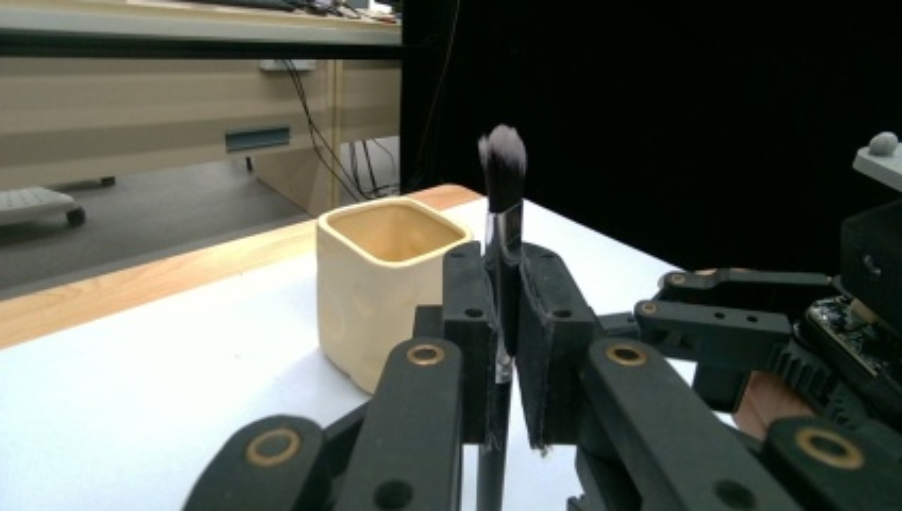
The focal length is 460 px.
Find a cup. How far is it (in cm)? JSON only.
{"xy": [386, 239], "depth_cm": 34.7}
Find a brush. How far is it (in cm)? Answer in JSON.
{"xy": [503, 152], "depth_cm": 8.7}
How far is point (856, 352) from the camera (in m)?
0.14
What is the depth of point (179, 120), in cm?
128.1
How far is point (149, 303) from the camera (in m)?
0.37
